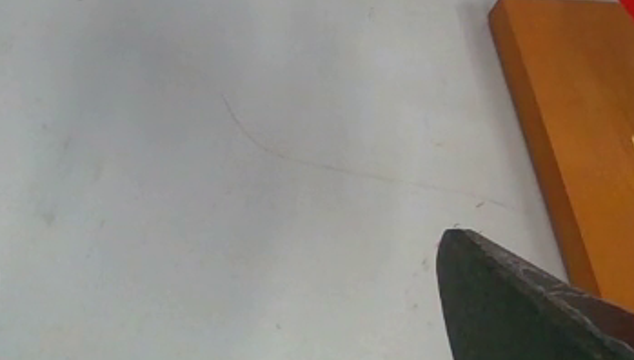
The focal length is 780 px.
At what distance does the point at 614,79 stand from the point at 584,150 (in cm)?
5.7

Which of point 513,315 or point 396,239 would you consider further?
point 396,239

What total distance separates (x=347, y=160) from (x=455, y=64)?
97 mm

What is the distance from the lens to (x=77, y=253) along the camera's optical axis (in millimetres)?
327

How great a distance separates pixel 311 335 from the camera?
0.339 m

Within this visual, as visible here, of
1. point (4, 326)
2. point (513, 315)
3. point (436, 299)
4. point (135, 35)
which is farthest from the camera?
point (135, 35)

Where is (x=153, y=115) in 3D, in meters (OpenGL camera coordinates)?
(-0.080, 0.031, -0.373)

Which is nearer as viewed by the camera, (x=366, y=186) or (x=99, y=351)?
(x=99, y=351)

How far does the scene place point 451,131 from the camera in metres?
0.416

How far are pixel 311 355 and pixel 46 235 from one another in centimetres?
12.5

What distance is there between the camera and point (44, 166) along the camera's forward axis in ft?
1.125

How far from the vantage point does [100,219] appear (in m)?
0.338

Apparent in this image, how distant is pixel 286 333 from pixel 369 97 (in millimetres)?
140

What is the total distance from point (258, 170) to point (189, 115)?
4.4 cm

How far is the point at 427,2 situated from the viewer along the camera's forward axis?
0.461 m

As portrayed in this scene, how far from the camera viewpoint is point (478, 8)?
469 millimetres

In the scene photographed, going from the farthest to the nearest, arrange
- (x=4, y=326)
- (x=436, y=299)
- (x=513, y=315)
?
(x=436, y=299) > (x=4, y=326) > (x=513, y=315)

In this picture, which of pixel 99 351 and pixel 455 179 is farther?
pixel 455 179

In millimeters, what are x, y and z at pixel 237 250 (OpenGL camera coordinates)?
(-36, -31, -349)

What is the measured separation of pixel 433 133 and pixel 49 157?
7.60 inches

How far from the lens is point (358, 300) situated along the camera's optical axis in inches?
13.88

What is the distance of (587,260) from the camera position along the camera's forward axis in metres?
0.374

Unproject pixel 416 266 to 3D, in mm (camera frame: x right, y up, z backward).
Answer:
(45, -40, -370)
